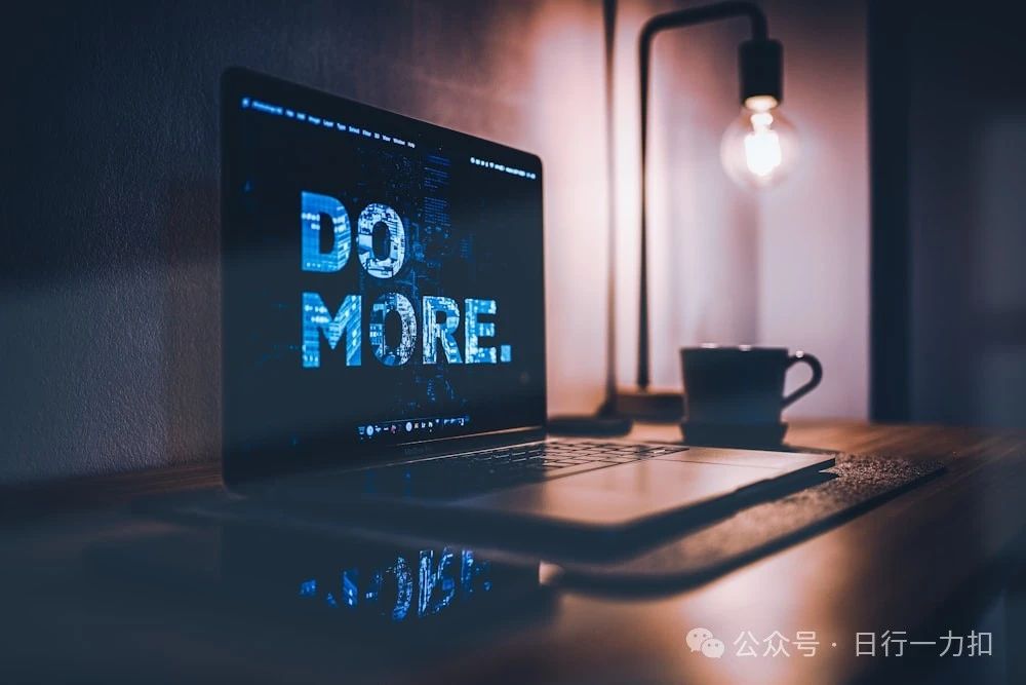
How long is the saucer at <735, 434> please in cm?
8.1cm.
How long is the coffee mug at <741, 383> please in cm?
11.3cm.
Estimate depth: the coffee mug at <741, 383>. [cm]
103.9cm.
